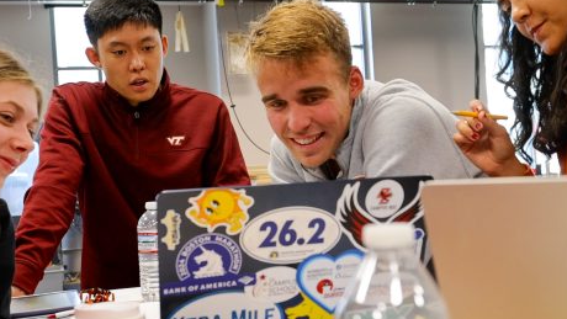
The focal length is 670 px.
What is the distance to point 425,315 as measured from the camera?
2.17 feet

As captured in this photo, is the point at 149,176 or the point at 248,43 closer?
the point at 248,43

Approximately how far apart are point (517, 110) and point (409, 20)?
6.39 m

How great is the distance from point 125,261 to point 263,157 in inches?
196

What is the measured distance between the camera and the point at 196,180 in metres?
2.34

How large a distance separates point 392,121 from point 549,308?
97 cm

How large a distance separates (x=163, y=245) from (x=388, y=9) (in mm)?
7163

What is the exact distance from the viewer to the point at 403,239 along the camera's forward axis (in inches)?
21.8

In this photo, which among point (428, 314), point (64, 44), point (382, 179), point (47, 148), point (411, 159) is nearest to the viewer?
point (428, 314)

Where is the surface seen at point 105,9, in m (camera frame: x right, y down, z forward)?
(-0.57, -0.48, 2.21)

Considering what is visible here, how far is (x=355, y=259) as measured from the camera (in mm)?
1087

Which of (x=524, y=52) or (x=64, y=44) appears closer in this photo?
(x=524, y=52)

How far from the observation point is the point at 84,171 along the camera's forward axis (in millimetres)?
2289

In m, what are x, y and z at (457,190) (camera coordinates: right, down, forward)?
(0.15, 0.03, 0.58)

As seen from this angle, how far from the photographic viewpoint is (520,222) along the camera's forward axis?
543 mm

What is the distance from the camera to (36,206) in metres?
1.97

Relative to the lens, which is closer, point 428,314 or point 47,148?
point 428,314

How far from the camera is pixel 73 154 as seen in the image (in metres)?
2.18

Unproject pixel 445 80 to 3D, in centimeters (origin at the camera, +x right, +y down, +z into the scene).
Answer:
(191, -93, 795)

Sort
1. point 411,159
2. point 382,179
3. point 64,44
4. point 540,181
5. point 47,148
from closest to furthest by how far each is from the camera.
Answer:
point 540,181 → point 382,179 → point 411,159 → point 47,148 → point 64,44

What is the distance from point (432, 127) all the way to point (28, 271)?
44.9 inches

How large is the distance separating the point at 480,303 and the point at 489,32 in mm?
8216

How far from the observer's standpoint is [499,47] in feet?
5.82
